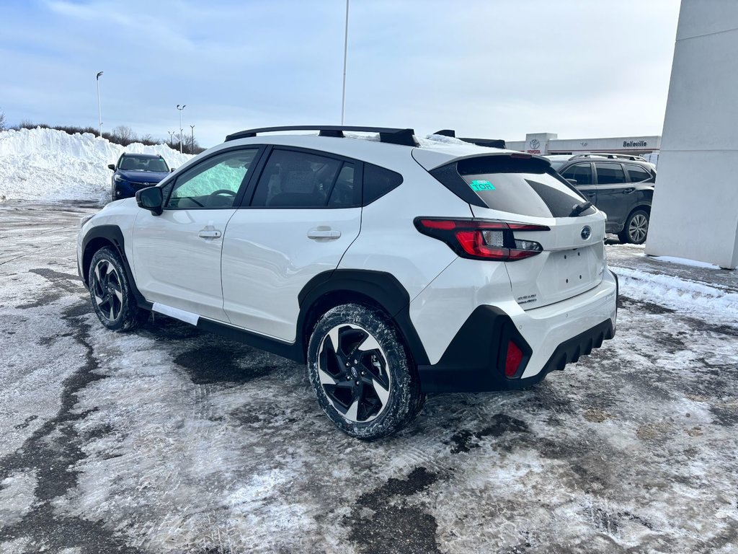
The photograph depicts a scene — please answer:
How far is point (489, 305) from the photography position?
105 inches

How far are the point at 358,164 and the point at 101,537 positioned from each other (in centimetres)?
222

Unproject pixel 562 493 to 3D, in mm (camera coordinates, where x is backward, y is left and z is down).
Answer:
(-2680, -937, 1045)

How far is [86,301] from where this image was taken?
612 centimetres

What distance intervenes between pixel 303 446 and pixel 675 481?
194cm

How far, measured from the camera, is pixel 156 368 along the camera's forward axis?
4.17 meters

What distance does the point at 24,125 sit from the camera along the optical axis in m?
40.4

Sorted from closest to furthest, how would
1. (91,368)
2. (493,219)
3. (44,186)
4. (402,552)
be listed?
(402,552) → (493,219) → (91,368) → (44,186)

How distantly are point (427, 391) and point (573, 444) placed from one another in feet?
3.16

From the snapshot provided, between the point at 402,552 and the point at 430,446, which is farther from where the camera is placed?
the point at 430,446

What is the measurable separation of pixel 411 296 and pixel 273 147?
1569 mm

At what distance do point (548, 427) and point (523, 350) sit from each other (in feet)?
2.94

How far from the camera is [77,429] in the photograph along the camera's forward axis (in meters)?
3.23

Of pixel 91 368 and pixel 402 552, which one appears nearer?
pixel 402 552

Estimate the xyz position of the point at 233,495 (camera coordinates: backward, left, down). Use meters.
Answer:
(-2.62, 0.64, 1.03)

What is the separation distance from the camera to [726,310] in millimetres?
5992

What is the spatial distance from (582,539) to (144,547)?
1.83 m

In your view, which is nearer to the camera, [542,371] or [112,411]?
[542,371]

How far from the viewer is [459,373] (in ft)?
9.09

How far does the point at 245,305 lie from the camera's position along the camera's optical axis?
364 centimetres

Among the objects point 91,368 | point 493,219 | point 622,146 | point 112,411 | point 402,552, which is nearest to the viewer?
point 402,552

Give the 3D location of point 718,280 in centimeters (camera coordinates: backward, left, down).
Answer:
(-738, -466, 4)

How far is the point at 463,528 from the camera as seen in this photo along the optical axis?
242cm
